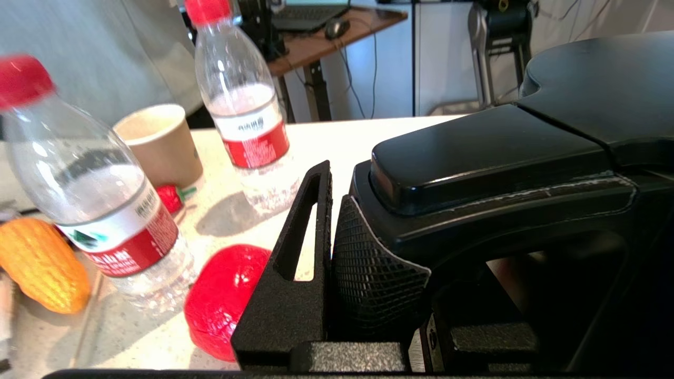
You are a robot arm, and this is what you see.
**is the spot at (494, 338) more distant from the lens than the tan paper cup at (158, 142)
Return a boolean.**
false

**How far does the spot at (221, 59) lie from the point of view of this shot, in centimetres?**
27.8 centimetres

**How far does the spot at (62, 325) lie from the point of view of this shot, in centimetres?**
29.7 centimetres

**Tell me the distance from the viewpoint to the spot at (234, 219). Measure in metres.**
0.372 metres

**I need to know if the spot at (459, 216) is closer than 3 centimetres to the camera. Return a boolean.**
false

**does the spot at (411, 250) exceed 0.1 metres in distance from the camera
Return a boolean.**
false

